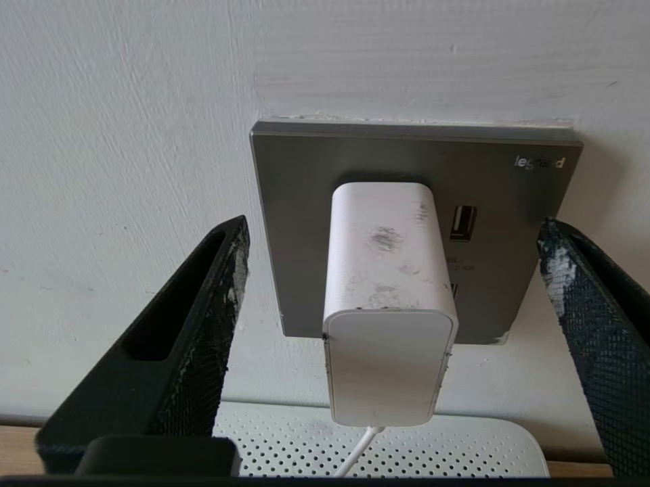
Input: Between the adapter at x=388, y=304 and the router at x=492, y=442, what's closest to the camera?
Output: The adapter
Input: Which is nearest the camera out of the point at x=465, y=264 and the point at x=149, y=254?
Output: The point at x=465, y=264
Input: how far away is the wall socket at x=520, y=195 from the camera in this shot
Output: Roughly 11.4 cm
Input: The adapter at x=388, y=304 and the wall socket at x=520, y=195: distance?
Output: Roughly 5.5 cm
Input: Estimate depth: the point at x=408, y=360.
Output: Roughly 9.5 cm
Input: How far does the point at x=357, y=251 sit from the router at x=492, y=442?
Output: Roughly 17.0 cm
